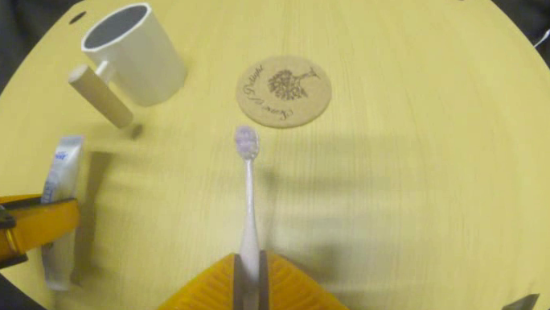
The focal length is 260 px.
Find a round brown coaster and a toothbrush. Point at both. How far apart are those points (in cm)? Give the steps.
Round brown coaster: pixel (282, 85), depth ~ 24.1 cm
Toothbrush: pixel (246, 139), depth ~ 16.2 cm
Gap in the image plane ~ 7.3 cm
Depth gap = 24.1 - 16.2 = 7.9 cm
Total distance = sqrt(gap in the image plane**2 + depth gap**2) = sqrt(7.3**2 + 7.9**2) = 10.8 cm
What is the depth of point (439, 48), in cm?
23.5
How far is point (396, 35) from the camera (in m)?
0.254
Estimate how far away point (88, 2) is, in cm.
50.3
